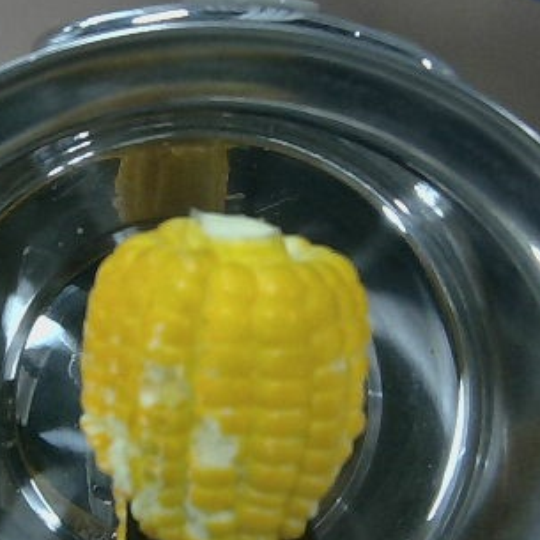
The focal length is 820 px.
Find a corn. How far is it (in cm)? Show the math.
Pixel: (223, 358)
Opposite edges: (87, 434), (349, 451)
Span in pixels = sqrt((349 - 87)^2 + (451 - 434)^2) = 263 px
Actual span: about 4.7 cm
Distance = focal length * actual span / span in pixels = 820 * 4.7 / 263 = 14.7 cm
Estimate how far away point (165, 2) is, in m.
0.31
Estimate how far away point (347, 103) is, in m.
0.20
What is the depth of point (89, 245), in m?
0.28
